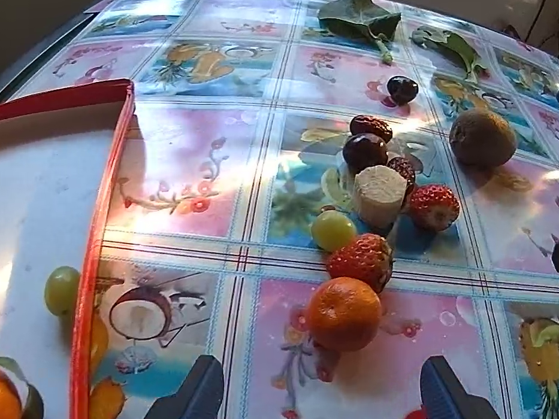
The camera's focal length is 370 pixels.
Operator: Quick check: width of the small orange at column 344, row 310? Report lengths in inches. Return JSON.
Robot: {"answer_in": 1.3}
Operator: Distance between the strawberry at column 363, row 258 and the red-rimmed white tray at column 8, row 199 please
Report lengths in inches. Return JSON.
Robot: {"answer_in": 9.3}
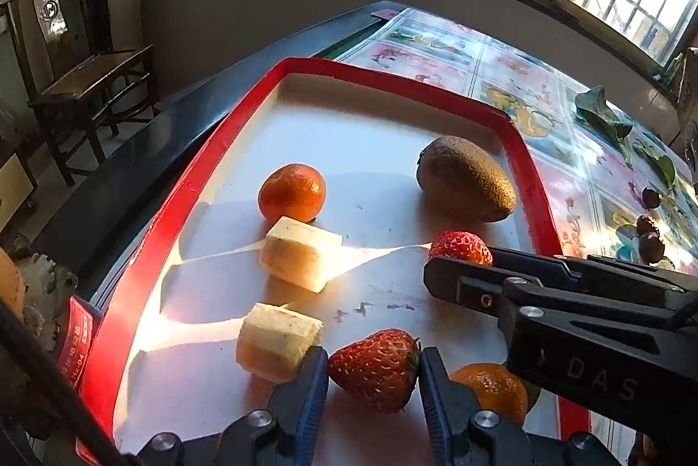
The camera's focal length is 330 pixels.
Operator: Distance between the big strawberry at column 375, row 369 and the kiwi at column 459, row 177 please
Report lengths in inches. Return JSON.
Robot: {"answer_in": 4.4}
